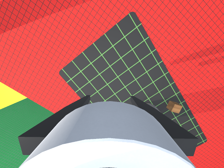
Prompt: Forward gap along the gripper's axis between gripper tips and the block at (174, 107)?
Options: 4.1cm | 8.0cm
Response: 8.0cm

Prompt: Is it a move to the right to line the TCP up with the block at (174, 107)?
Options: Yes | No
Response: Yes

